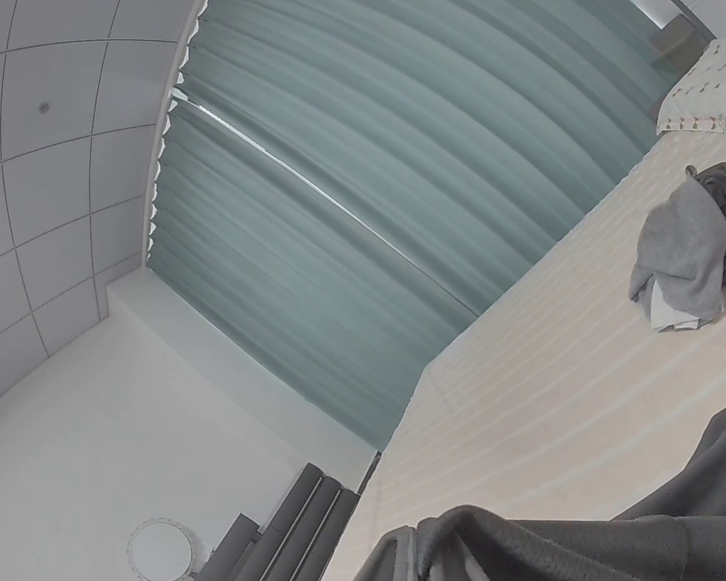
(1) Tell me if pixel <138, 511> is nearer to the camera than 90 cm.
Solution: no
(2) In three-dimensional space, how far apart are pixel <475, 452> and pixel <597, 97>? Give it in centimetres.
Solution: Best guess: 154.6 cm.
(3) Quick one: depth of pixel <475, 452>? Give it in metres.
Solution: Approximately 0.612 m.
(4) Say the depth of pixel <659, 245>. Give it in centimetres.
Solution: Its depth is about 36.3 cm.
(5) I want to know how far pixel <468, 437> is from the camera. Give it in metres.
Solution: I'd say 0.687 m.
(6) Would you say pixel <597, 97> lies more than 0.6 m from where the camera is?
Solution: yes
